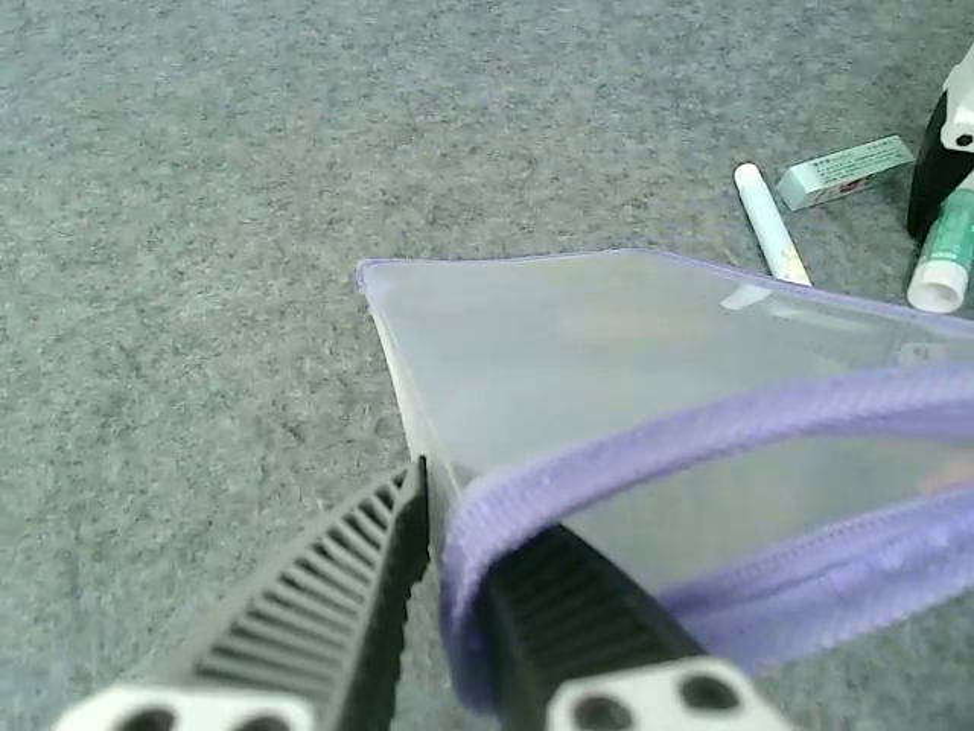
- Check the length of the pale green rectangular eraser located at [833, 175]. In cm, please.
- about 6.3 cm
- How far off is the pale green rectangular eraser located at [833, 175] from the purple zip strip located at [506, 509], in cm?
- about 28.2 cm
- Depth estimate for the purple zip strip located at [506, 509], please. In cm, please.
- about 10.3 cm
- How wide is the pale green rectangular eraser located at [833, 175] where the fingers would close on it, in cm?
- about 1.9 cm
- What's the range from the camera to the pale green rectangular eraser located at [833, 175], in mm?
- about 313 mm
